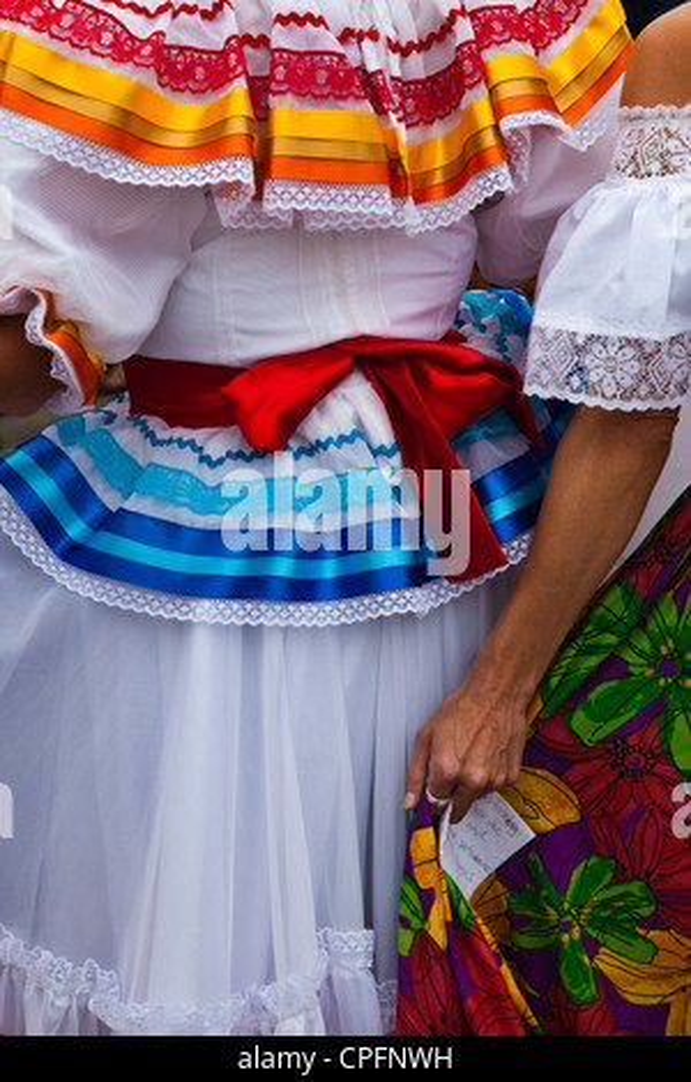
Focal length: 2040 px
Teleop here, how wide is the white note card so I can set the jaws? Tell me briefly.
I'd say 0.06 m.

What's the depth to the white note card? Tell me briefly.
Approximately 1.63 m.

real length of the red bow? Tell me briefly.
Roughly 0.32 m.

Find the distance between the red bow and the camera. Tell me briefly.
Close to 1.59 m.

